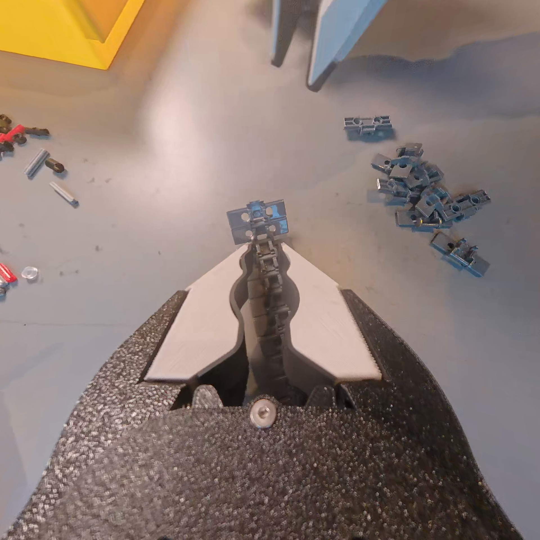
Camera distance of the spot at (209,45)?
206mm
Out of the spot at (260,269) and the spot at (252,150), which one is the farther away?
the spot at (252,150)
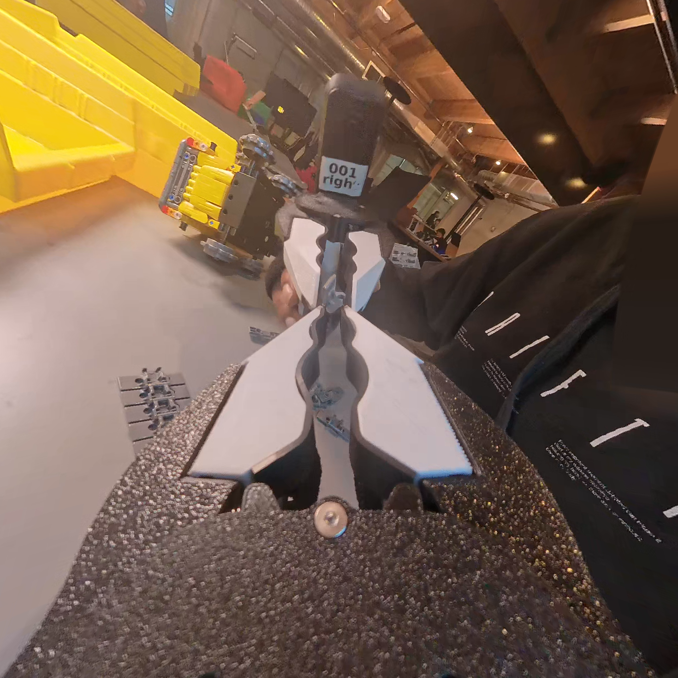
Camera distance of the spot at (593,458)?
203mm
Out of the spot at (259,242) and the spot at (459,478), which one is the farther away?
the spot at (259,242)
